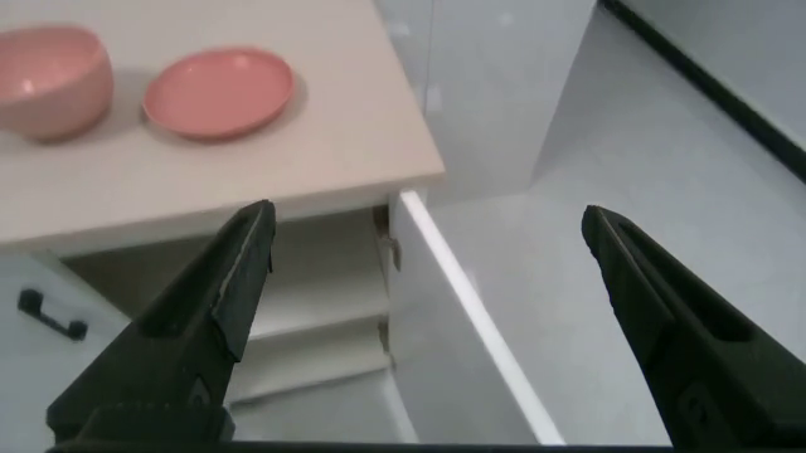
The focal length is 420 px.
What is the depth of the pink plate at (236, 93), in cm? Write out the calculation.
True size ≈ 16.6 cm
Edge pixels: (146, 93), (291, 93)
Apparent size = 291 - 146 = 145 px
Depth = focal length · true size / apparent size = 420 · 16.6 / 145 = 48.1 cm
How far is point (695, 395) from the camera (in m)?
0.079
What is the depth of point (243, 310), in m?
0.100
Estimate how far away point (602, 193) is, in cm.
142.8
